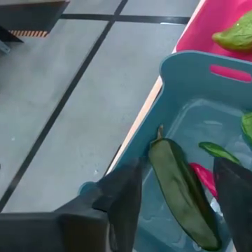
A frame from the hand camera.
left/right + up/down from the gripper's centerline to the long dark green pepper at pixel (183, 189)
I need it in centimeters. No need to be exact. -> right by 2; down by 8
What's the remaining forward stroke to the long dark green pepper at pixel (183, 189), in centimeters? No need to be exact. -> 10
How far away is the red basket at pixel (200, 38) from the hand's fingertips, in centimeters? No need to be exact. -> 24
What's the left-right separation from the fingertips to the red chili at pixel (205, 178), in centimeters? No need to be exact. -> right by 4
